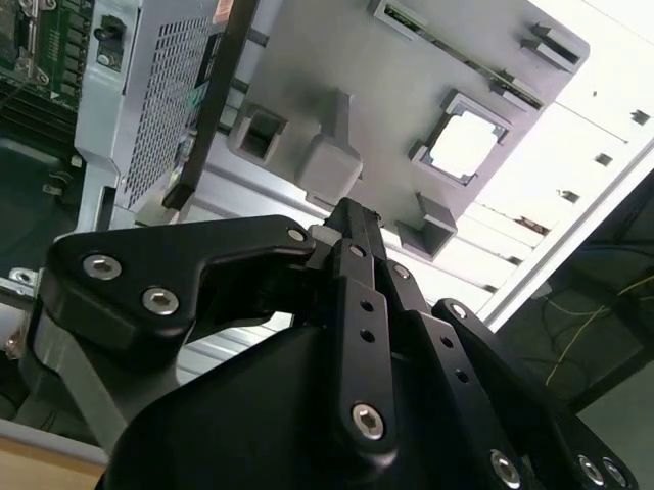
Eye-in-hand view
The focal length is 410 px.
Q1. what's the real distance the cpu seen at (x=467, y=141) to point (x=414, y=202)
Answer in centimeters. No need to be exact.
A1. around 7cm

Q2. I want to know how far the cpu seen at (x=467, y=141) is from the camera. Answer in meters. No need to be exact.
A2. around 0.32m

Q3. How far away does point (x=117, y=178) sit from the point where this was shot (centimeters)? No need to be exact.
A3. around 21cm

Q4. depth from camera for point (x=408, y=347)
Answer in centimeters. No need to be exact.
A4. around 10cm

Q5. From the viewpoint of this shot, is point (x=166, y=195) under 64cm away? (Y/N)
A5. Y

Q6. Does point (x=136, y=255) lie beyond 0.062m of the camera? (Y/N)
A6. Y

